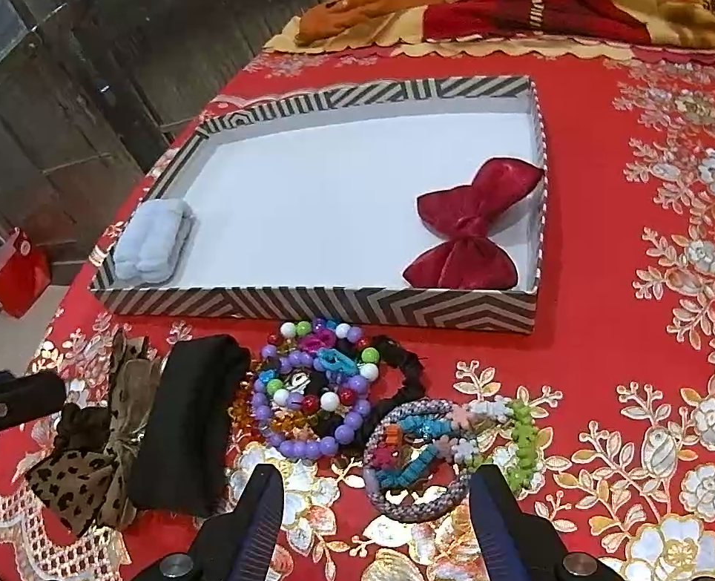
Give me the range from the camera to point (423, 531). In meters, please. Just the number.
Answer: 0.186
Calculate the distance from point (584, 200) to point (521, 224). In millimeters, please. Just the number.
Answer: 55
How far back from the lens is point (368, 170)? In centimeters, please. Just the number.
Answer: 35.7
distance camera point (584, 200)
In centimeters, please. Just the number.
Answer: 28.3
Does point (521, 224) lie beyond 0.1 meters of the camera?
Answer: yes
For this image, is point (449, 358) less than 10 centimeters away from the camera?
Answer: no
